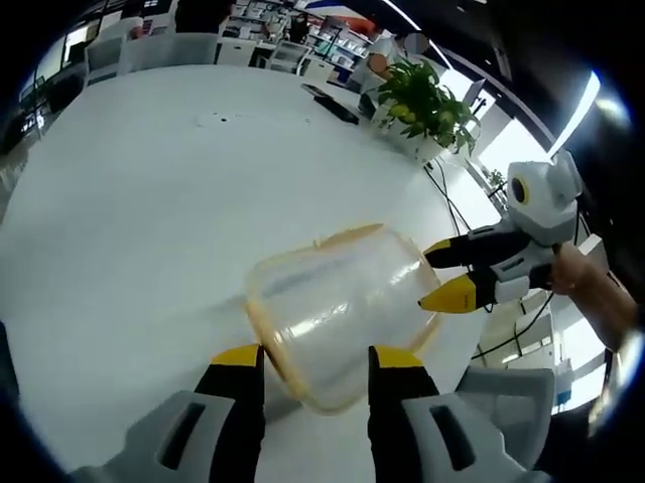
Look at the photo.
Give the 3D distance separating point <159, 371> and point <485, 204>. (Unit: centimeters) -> Best guess: 150.5 cm.
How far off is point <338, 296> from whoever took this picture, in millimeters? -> The camera is 186 mm from point <338, 296>.
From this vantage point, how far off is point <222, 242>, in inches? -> I'd estimate 7.8 in.
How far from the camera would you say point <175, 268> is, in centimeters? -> I'd estimate 16.2 cm.
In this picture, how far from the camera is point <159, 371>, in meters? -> Somewhere near 0.110 m.
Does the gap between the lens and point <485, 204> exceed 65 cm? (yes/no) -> Yes
